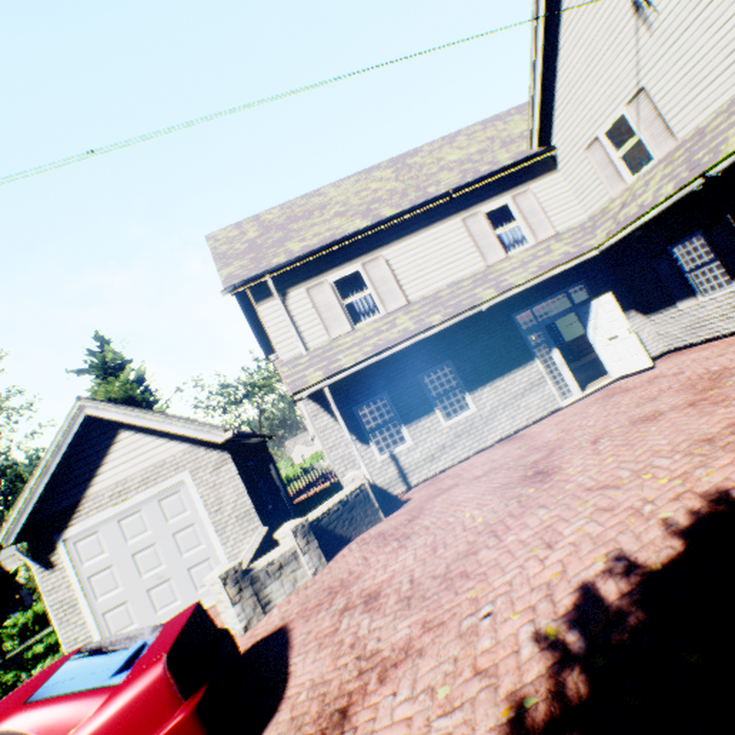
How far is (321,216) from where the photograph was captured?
15.1 metres

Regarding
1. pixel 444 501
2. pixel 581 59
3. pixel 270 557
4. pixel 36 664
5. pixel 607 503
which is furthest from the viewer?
pixel 36 664

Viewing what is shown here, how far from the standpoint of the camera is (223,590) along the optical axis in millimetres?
6611

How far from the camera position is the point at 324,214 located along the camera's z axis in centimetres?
1518

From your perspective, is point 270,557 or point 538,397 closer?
point 270,557

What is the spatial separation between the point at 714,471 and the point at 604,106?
10860 millimetres

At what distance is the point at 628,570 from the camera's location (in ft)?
11.9

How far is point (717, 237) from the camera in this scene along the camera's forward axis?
10.7m

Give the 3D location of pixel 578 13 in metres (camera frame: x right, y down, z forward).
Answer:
(5.11, -8.62, 11.24)

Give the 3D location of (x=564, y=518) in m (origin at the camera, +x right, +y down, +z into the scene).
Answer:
(2.14, 1.65, 5.08)

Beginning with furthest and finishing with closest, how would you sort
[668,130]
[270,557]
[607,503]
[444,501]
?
[668,130] > [444,501] > [270,557] > [607,503]

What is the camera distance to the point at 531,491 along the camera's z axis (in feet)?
21.0

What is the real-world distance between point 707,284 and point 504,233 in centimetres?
623

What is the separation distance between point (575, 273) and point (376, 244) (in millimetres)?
5967

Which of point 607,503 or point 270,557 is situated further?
point 270,557

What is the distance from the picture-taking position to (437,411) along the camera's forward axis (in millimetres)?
12490

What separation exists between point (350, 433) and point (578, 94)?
35.6 ft

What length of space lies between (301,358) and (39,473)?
681cm

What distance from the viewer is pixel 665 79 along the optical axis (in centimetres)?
1012

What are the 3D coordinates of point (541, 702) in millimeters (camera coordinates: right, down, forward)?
(1027, 1994, 2768)

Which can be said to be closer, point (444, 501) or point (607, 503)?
point (607, 503)

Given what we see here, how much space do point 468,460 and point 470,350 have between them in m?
3.03

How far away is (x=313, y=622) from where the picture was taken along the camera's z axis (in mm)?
5660
